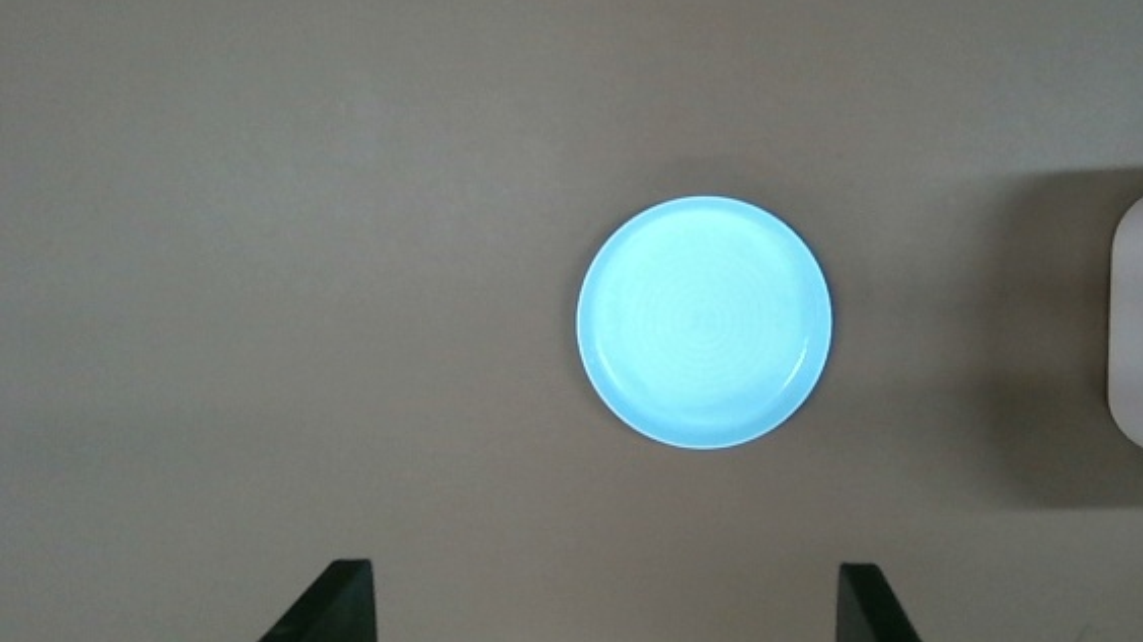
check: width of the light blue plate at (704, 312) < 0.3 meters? Yes
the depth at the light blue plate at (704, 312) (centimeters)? About 58.6 centimeters from the camera.
